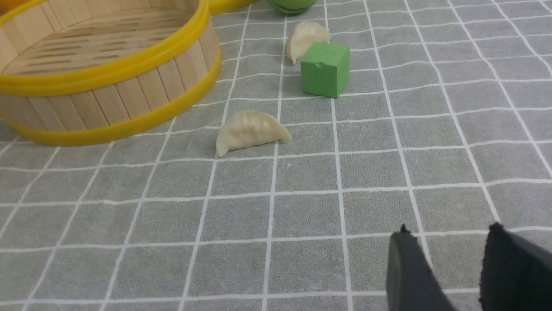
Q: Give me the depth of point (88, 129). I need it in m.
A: 0.355 meters.
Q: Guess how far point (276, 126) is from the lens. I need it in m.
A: 0.325 meters.
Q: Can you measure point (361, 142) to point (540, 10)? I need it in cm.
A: 29.2 centimeters.
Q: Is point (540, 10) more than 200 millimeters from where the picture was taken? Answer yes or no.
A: Yes.
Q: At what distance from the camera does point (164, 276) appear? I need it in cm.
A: 25.5 centimeters.
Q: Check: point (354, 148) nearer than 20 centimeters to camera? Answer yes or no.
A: No.
